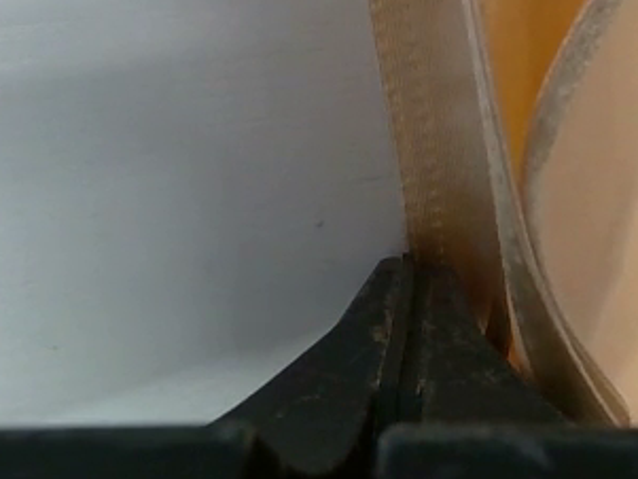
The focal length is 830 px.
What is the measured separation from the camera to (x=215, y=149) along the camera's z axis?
0.422 ft

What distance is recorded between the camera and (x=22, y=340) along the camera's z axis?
0.14 metres

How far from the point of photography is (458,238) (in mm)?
141

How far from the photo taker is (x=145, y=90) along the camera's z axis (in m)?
0.12

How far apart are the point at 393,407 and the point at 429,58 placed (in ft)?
0.20

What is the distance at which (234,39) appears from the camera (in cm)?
12.1

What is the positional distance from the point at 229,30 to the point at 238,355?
2.26 inches

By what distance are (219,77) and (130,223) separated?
2.6 cm

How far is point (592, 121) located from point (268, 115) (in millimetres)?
57

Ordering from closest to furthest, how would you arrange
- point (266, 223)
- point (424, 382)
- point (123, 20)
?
point (424, 382) < point (123, 20) < point (266, 223)

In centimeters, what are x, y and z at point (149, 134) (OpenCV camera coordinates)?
(-2.4, -1.5, 12.5)

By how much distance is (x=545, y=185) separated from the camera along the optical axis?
0.469 ft

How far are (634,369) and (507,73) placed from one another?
8.1 centimetres

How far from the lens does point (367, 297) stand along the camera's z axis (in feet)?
0.40

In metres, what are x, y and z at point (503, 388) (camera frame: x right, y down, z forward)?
(0.019, 0.016, 0.086)

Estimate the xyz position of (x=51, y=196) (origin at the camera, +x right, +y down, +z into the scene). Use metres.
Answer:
(-0.038, -0.006, 0.126)

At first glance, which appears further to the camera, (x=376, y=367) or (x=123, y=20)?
(x=123, y=20)

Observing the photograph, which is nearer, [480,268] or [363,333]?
[363,333]

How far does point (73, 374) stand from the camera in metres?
0.14

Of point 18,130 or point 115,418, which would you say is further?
point 115,418

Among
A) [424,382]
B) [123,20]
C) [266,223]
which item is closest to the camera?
[424,382]

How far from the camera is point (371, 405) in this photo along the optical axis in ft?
0.27
